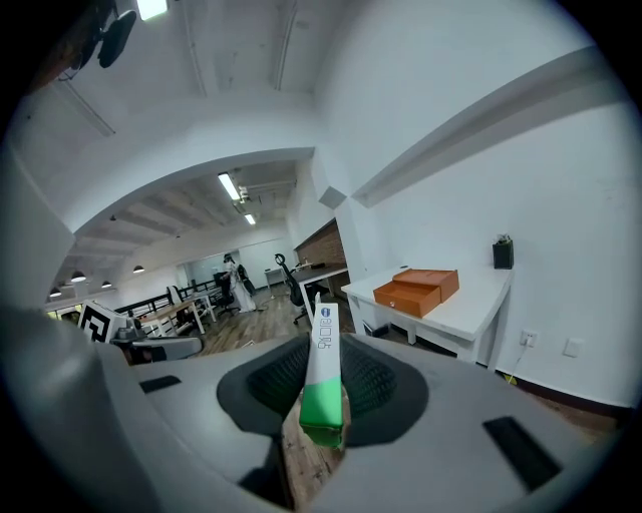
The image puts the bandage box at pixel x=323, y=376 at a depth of 8.2 centimetres.
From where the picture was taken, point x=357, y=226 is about 112.4 centimetres away.
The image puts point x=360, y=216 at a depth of 112.6 centimetres.
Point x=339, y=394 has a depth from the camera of 7.2 centimetres.
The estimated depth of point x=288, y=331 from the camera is 188.3 centimetres.
